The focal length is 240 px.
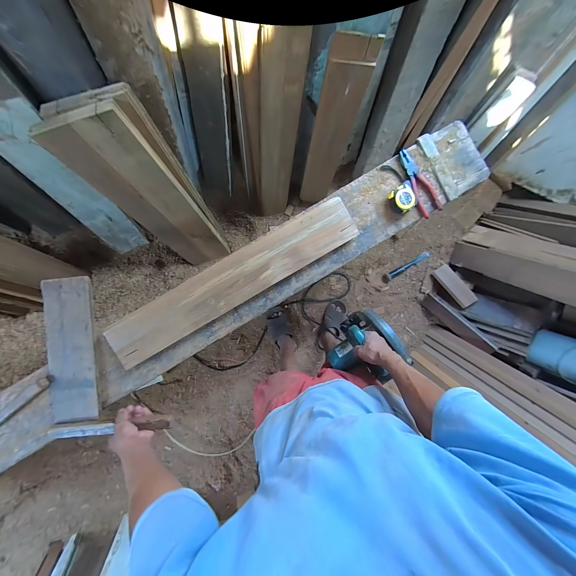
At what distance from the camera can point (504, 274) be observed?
1085 mm

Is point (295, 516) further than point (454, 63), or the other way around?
point (454, 63)

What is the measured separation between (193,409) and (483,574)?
1.321 m

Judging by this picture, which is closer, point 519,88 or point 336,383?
point 336,383

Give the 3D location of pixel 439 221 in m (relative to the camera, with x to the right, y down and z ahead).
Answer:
(0.737, -0.324, 1.188)

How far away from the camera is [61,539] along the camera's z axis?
1.205m

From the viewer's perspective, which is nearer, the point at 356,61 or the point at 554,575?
the point at 554,575

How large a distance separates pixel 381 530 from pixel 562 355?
1.300 metres

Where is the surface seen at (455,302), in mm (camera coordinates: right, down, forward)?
(808, 72, 1182)

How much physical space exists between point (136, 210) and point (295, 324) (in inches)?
33.10

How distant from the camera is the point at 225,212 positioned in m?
1.072

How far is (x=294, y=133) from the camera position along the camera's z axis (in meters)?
0.768

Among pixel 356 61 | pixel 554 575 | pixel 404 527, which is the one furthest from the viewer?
pixel 356 61

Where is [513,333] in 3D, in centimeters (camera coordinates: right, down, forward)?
(98.8, 19.9, 107.0)

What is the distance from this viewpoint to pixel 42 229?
0.855 m

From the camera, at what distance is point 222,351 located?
124.2 centimetres

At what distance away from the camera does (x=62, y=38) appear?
425 mm

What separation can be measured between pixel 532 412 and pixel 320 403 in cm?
89.4

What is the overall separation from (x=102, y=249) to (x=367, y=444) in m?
1.133

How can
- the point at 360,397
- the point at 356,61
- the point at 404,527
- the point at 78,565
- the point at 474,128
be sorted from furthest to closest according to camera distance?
the point at 78,565
the point at 474,128
the point at 356,61
the point at 360,397
the point at 404,527

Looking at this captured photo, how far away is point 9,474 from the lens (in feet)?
3.653

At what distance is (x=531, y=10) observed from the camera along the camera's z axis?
2.080ft

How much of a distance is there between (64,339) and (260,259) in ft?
1.738
